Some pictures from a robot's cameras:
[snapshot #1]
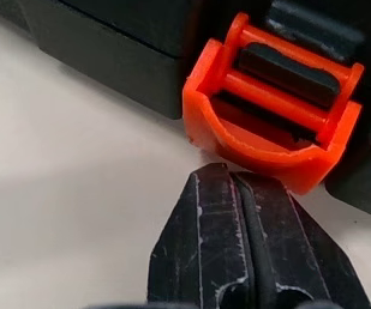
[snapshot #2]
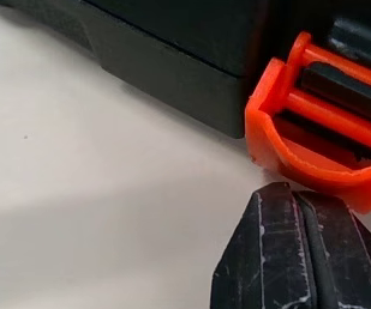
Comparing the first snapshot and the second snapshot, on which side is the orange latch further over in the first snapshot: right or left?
Left
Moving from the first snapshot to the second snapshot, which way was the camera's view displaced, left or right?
Left
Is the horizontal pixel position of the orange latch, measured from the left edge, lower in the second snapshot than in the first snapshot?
No
